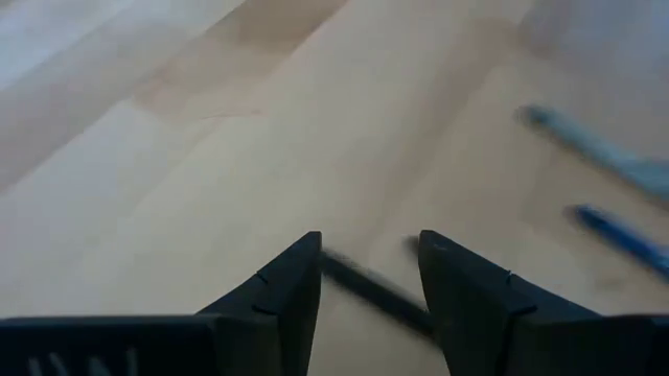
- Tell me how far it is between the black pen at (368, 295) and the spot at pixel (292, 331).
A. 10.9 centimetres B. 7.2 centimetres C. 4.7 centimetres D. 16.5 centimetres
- B
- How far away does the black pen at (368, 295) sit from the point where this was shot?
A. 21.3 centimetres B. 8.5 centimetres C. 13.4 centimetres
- C
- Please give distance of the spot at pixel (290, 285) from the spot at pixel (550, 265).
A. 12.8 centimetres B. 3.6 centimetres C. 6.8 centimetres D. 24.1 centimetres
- A
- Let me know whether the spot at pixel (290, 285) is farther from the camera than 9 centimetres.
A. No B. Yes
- A
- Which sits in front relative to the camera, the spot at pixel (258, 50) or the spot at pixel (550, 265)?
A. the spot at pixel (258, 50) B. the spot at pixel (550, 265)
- B
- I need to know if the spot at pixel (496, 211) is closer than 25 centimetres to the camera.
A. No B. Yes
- B
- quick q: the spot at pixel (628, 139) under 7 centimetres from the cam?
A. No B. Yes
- A
